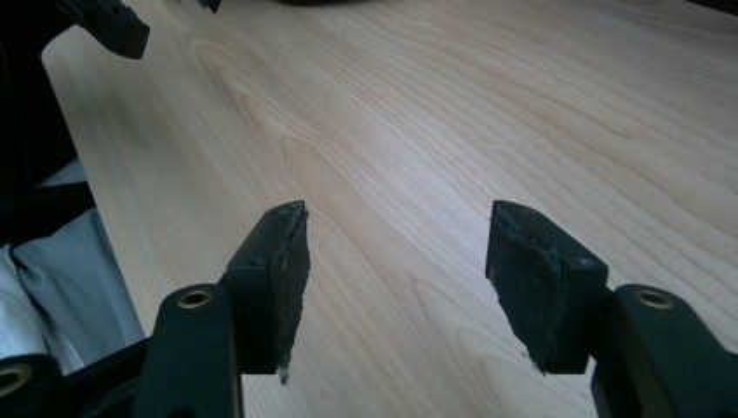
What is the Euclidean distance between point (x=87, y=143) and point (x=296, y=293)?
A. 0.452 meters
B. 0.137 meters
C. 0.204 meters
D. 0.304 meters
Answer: D. 0.304 meters
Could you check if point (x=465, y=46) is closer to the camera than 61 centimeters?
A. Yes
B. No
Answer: A. Yes
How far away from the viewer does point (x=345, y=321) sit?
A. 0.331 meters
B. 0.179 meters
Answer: B. 0.179 meters
